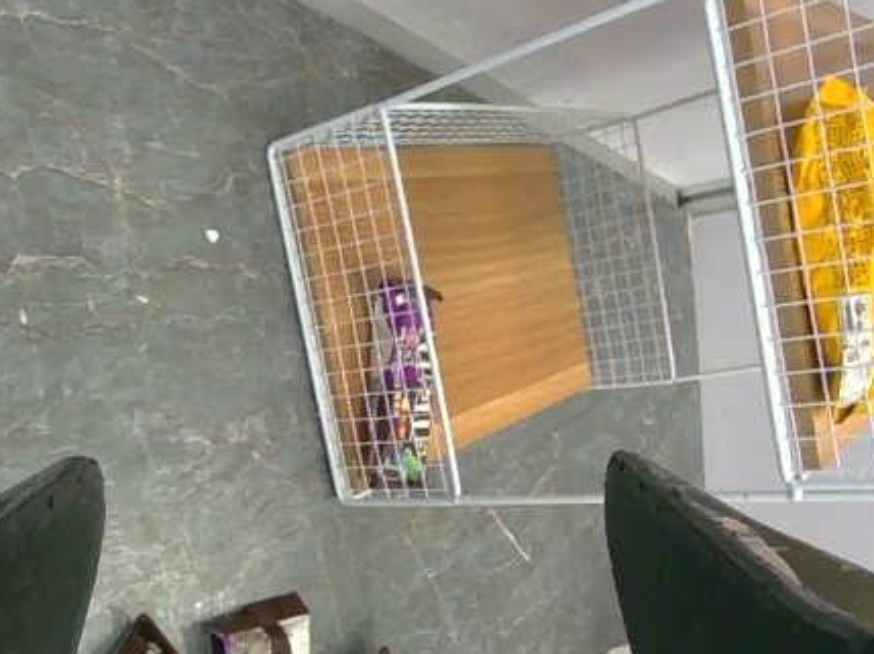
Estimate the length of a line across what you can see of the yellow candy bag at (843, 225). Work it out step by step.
True size ≈ 12.3 cm
Opposite edges: (843, 82), (843, 418)
Size in the image = 418 − 82 = 336 px
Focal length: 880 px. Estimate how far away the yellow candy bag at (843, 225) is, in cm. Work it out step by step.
Depth = focal length × true size ÷ size in the image = 880 × 12.3 ÷ 336 = 32.2 cm
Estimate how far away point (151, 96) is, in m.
0.42
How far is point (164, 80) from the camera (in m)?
0.43
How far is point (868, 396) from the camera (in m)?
0.34
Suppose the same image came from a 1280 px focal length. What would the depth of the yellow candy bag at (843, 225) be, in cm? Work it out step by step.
Depth = focal length × true size ÷ size in the image = 1280 × 12.3 ÷ 336 = 46.9 cm
